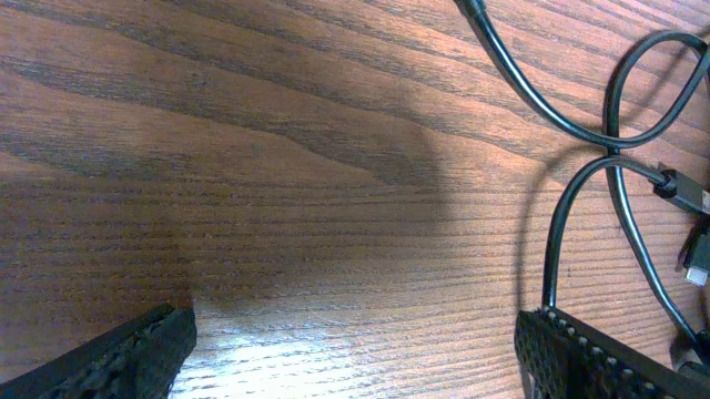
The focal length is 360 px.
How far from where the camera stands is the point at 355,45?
0.382 ft

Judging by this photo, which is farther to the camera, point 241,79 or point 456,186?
point 456,186

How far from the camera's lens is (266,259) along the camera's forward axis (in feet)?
0.351

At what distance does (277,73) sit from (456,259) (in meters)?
0.089

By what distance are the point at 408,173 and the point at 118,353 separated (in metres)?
0.093

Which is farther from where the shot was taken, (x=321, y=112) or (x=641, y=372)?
(x=321, y=112)

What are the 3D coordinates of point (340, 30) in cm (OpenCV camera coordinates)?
(-0.6, -5.4, 11.4)

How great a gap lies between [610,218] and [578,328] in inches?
4.48

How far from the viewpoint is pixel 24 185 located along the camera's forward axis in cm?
8.5

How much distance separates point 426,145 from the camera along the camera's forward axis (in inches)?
5.02

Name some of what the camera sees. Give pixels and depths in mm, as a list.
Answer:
- tabletop [277,166]: 108 mm

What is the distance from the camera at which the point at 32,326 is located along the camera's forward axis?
0.282ft

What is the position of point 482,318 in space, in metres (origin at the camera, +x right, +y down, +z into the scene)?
(0.048, 0.046, 0.139)

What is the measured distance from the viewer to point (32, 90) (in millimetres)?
85

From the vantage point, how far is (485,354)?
0.140 metres

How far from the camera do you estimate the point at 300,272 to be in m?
0.111

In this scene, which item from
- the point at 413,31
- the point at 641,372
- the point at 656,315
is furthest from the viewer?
the point at 656,315

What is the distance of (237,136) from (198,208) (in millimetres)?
23
